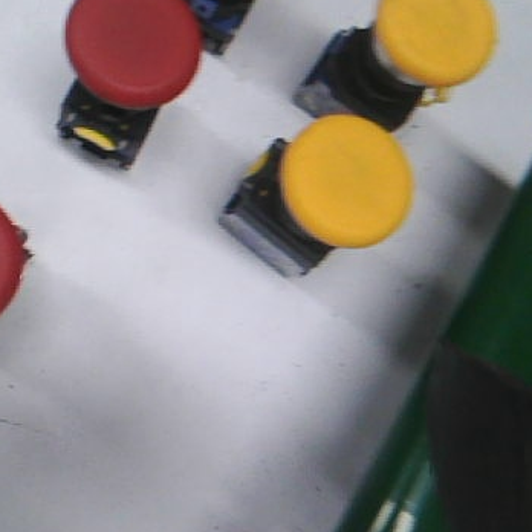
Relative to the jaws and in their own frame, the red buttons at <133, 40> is 1 cm left, 5 cm up and 11 cm forward.
